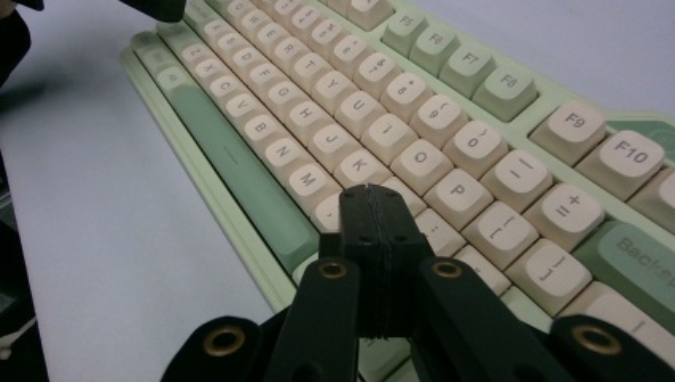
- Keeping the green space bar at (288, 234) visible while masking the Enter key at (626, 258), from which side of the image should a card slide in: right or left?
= right
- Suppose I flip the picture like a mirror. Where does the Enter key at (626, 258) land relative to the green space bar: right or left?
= left
